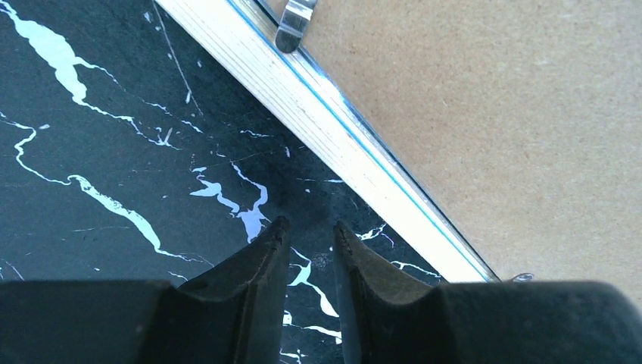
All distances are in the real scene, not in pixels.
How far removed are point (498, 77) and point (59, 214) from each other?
7.29 inches

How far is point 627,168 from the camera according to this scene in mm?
144

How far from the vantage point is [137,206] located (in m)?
0.142

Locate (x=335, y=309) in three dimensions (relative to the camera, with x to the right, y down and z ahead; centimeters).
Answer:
(1.3, 7.6, 19.9)

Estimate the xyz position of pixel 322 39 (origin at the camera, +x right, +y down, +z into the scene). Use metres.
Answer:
(0.002, -0.048, 0.107)

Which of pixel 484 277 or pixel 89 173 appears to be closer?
pixel 89 173

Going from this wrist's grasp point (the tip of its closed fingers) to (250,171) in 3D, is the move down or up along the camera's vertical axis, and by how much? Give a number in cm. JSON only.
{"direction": "up", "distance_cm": 2.3}

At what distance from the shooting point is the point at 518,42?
112 millimetres

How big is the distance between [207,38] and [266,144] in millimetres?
49

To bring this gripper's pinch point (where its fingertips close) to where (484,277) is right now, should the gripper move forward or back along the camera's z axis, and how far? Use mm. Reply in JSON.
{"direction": "forward", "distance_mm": 25}

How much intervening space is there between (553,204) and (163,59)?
0.585 ft

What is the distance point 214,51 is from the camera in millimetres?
98

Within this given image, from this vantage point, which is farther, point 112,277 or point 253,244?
point 112,277

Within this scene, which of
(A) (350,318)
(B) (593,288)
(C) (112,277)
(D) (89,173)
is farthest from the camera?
(C) (112,277)

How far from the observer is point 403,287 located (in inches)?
2.91

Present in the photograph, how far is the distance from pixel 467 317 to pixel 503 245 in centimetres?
15.7

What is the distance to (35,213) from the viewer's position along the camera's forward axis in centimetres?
13.7

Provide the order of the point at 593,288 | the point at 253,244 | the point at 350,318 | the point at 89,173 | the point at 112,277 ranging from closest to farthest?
the point at 593,288 → the point at 350,318 → the point at 253,244 → the point at 89,173 → the point at 112,277

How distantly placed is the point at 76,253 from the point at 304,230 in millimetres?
107

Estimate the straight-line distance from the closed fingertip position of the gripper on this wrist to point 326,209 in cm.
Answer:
1.3

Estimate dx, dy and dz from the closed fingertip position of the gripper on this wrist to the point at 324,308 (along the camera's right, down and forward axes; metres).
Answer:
(0.008, 0.056, 0.048)

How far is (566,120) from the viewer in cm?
12.9

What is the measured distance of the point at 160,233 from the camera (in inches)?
5.97

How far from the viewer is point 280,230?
12.7cm

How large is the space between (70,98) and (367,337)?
0.127m

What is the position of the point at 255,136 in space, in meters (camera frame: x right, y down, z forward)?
(-0.024, -0.020, 0.133)
